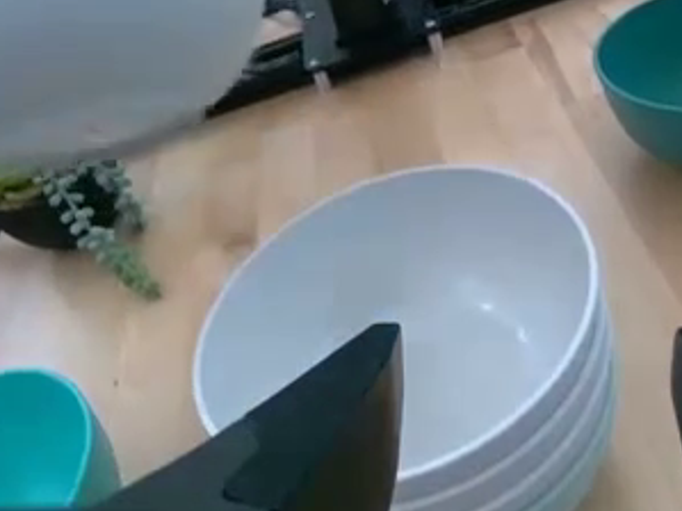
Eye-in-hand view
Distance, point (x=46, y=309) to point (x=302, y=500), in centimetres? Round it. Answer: 55
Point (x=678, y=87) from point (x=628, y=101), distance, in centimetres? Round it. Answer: 10
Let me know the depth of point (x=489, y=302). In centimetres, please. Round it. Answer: 33
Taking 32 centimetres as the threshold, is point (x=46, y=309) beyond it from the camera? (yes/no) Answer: Yes
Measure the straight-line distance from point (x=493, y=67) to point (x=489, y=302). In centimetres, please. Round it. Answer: 33
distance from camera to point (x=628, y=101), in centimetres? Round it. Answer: 39
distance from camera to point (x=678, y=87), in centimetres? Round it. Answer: 46
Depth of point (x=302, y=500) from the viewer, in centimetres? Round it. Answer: 6
